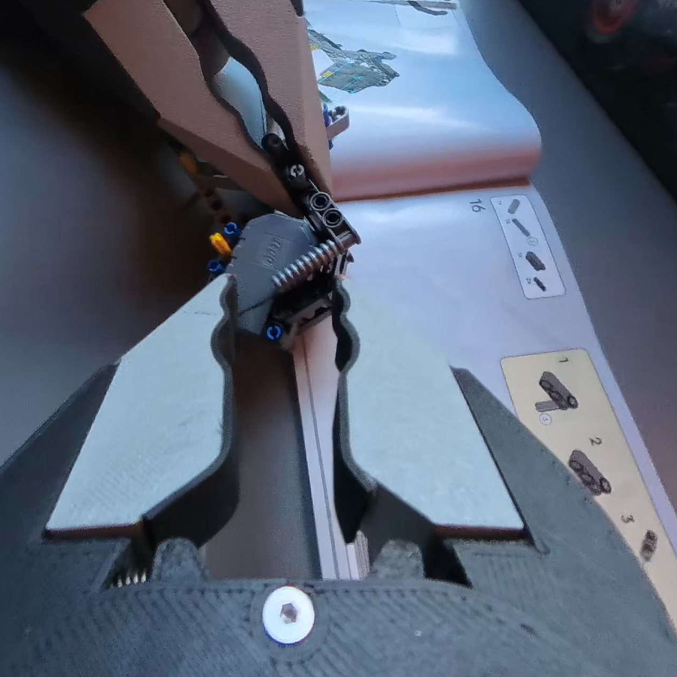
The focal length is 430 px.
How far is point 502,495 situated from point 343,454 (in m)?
0.026

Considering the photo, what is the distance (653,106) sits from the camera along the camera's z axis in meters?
0.220

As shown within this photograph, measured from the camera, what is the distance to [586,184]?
226mm

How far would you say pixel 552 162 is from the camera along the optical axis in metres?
0.230

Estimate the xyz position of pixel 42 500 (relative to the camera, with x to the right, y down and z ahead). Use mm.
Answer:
(-46, 25, 62)

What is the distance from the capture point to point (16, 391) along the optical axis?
0.166 m

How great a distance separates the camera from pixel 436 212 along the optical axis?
0.211 metres

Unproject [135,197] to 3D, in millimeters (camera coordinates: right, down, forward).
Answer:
(-105, -73, 205)

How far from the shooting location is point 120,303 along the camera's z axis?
0.184 m

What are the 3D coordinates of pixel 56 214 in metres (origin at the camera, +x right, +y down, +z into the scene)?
(-0.144, -0.064, 0.198)

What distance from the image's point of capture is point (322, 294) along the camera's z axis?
0.154 meters

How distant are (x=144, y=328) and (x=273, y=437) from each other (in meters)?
0.075

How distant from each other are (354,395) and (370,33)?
0.866 ft

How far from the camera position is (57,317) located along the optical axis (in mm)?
179

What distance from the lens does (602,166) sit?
231 mm
